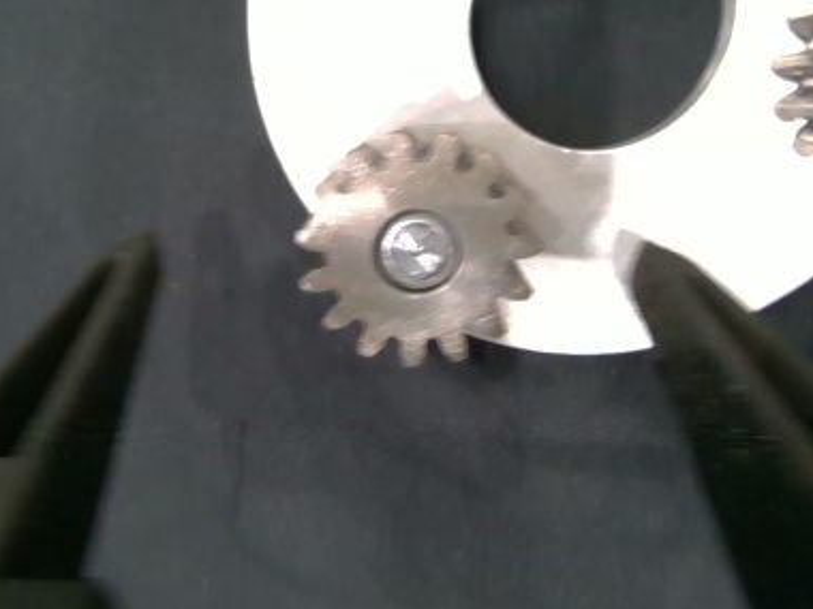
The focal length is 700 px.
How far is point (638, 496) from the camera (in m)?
0.167
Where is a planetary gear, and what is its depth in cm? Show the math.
Pixel: (418, 246)
Endpoints: (328, 180), (502, 312)
Size in pixels = sqrt((502 - 328)^2 + (312 - 180)^2) = 218 px
Real size ≈ 3.7 cm
Depth = focal length * real size / size in pixels = 700 * 3.7 / 218 = 11.9 cm
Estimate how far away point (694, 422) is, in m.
0.102
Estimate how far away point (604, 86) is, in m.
0.142
